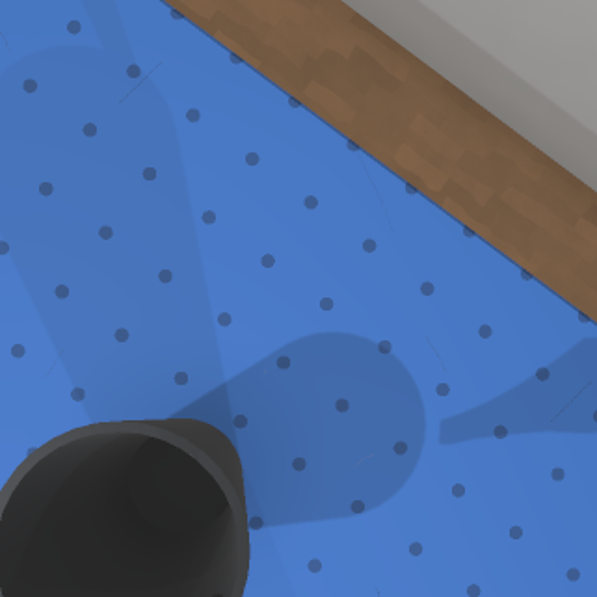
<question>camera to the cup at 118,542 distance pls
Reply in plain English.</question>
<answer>The distance between the lens and the cup at 118,542 is 228 millimeters.</answer>
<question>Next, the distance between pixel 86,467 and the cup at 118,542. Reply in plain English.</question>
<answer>Measured in 3D, the distance from pixel 86,467 to the cup at 118,542 is 38 millimeters.</answer>
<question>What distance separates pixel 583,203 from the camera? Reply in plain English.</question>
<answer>From the viewpoint of this photo, pixel 583,203 is 889 millimeters away.</answer>
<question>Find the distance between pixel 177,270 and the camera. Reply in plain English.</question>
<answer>The estimated depth of pixel 177,270 from the camera is 266 millimeters.</answer>
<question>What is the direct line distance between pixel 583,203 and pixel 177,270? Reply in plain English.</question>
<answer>distance from pixel 583,203 to pixel 177,270 is roughly 789 millimeters</answer>
